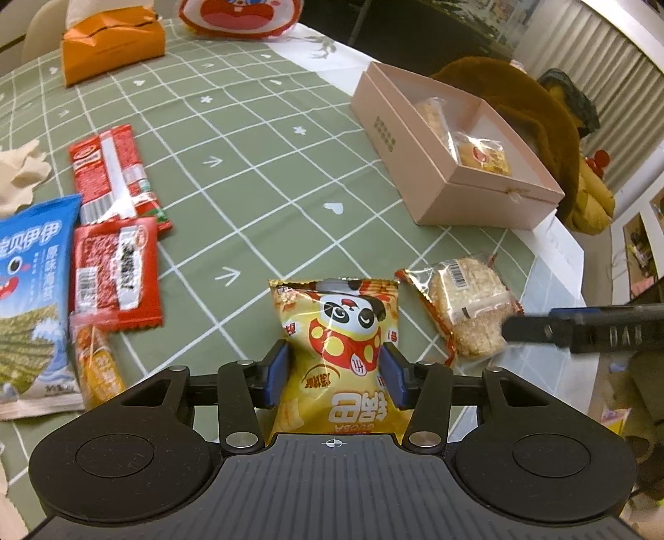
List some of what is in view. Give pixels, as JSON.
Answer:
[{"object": "blue bag", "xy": [29, 308]}]

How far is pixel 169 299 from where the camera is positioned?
16.4cm

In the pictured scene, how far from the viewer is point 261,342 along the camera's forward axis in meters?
0.17

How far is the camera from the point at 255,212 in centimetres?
21.6

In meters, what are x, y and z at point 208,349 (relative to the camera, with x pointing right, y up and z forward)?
(-0.068, -0.041, 0.157)

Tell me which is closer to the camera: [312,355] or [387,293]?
[312,355]

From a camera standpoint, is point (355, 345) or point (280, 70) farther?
point (280, 70)

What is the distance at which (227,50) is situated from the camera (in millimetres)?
358

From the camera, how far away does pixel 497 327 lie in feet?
0.68

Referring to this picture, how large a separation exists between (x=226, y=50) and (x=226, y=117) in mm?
212

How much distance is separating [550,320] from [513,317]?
2.8 cm

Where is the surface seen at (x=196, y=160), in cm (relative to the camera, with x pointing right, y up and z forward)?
(-11.2, 9.3, 22.6)

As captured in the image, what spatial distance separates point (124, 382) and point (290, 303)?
102mm

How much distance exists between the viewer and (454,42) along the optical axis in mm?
1435

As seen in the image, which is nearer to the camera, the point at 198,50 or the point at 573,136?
the point at 198,50

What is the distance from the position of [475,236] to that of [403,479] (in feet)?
0.90

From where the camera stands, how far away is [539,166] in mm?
306

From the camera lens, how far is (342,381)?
131mm
